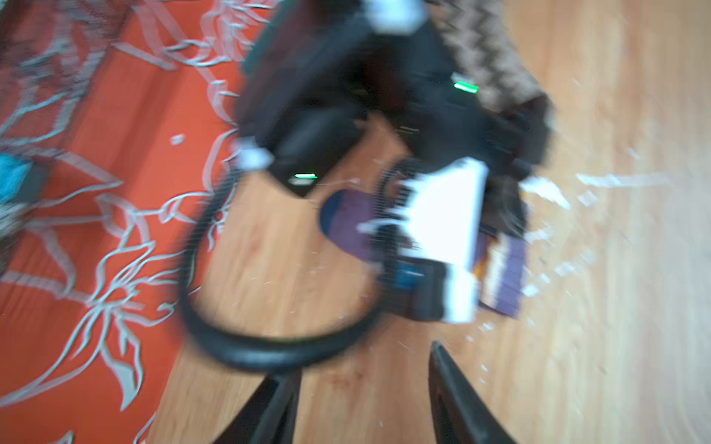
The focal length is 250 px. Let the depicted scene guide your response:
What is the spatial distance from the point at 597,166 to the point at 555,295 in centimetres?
10.7

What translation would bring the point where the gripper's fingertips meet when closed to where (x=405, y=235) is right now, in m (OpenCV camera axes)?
(0.026, -0.039, 0.049)

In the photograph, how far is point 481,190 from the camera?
16.6 centimetres

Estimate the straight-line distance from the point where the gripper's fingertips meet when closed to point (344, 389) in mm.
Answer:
236

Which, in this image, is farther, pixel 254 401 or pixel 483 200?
pixel 483 200

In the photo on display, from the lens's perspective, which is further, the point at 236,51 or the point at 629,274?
the point at 236,51

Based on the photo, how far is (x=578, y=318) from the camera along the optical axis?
18.9cm

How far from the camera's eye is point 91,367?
45.4cm

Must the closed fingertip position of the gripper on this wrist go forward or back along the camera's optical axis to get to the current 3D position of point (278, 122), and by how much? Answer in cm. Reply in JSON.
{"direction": "forward", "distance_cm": 3.3}

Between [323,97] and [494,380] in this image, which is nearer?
[323,97]

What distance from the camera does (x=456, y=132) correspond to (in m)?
0.147

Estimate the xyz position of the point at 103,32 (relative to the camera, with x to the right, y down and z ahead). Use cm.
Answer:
(-44.4, -29.2, 42.7)

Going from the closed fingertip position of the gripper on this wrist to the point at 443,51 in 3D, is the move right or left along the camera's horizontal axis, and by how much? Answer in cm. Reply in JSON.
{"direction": "right", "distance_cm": 4.5}

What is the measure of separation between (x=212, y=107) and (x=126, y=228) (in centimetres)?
29.2

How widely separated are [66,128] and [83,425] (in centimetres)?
49.2

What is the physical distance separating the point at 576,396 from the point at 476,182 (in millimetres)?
166

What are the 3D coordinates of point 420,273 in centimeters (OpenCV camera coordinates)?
(3.3, 3.1, 13.8)

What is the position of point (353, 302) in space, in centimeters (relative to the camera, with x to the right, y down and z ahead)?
(-0.9, 10.3, 31.0)

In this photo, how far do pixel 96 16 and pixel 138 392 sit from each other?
25.94 inches

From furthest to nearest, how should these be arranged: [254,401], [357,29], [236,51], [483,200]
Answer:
[236,51]
[483,200]
[357,29]
[254,401]

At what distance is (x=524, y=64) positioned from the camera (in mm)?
266

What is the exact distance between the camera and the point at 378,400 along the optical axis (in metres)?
0.259

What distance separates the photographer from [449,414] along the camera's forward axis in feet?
0.217

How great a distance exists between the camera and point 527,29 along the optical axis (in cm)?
27.5

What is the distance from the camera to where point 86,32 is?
411 millimetres

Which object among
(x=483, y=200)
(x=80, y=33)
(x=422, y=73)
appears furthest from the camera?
(x=80, y=33)

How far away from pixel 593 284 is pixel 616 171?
0.087 metres
